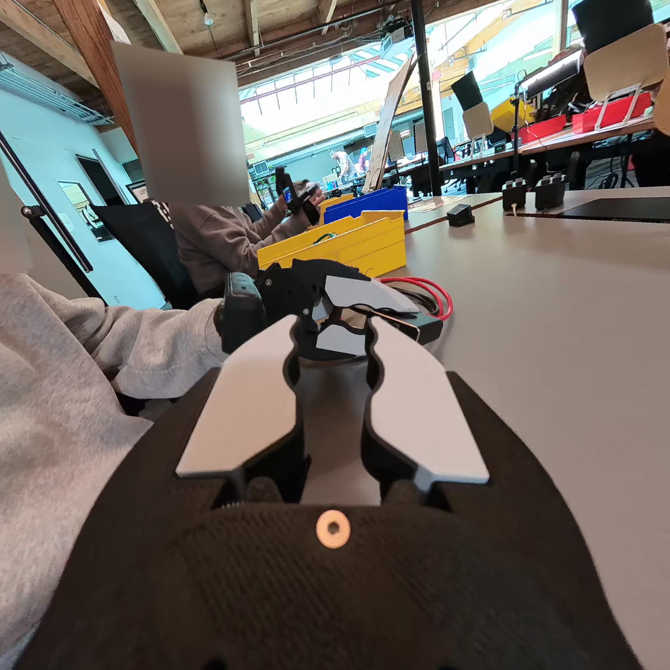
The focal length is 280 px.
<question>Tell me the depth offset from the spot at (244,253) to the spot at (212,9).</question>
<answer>How much farther the spot at (212,9) is than the spot at (244,253) from the camera: 114.3 inches.</answer>
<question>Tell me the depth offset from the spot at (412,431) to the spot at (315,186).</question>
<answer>How much farther the spot at (315,186) is than the spot at (412,431) from the camera: 35.8 inches.</answer>
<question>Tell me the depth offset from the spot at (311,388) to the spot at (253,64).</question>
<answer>How much farther the spot at (253,64) is than the spot at (311,388) from the camera: 183.0 inches.</answer>
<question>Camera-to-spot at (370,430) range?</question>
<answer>The range from the camera to the spot at (370,430) is 2.9 inches.</answer>
